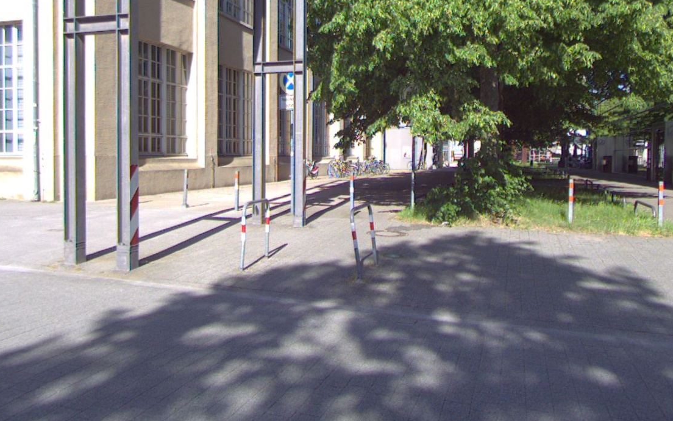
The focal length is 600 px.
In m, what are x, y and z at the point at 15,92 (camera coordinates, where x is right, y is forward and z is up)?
(-9.08, 16.27, 3.18)

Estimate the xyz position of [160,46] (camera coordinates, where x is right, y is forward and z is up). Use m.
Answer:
(-5.87, 19.36, 5.24)

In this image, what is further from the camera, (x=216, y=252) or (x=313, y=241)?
(x=313, y=241)

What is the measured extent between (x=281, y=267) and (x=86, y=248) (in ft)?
10.0

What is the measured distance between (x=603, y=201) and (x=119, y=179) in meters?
13.0

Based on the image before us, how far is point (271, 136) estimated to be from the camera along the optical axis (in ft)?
90.1

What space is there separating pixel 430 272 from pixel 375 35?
13.7ft

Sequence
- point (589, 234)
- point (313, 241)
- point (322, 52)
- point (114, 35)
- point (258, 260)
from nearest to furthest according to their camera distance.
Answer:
1. point (114, 35)
2. point (258, 260)
3. point (313, 241)
4. point (589, 234)
5. point (322, 52)

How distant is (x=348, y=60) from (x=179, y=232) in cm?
595

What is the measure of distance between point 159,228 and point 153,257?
7.89ft

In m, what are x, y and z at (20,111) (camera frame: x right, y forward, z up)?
(-8.27, 15.07, 2.47)

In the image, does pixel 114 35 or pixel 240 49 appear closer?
pixel 114 35

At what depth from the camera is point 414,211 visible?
1267 cm

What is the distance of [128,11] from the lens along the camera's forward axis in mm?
7474

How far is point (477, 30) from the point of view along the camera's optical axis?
933 centimetres

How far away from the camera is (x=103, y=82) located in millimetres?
15835

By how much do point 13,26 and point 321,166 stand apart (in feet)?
72.8

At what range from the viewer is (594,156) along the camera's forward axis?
4893 cm

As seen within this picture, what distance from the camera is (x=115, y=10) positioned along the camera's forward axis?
743cm

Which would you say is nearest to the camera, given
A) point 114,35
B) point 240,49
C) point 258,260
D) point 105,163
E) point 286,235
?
point 114,35

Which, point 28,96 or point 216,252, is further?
point 28,96

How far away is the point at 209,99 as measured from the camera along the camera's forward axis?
70.8ft

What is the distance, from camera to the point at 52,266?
742 centimetres
